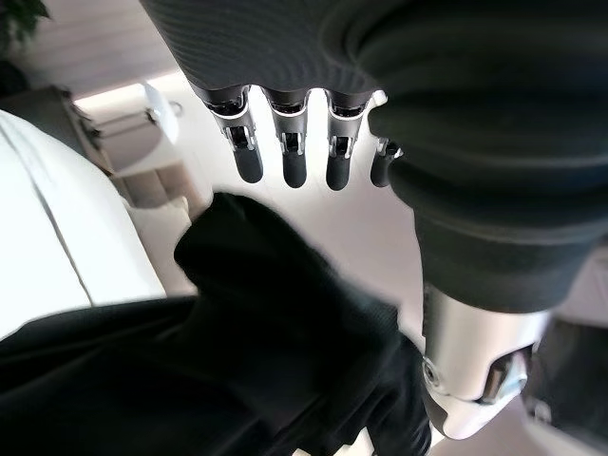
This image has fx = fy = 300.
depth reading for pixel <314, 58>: 7.0 cm
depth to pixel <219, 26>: 6.6 cm
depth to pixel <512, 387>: 7.2 cm
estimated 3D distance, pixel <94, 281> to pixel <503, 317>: 107.4 cm
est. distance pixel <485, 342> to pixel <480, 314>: 0.8 cm
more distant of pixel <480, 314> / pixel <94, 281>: pixel <94, 281>
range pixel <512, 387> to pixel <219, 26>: 10.9 cm
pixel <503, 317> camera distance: 6.1 cm
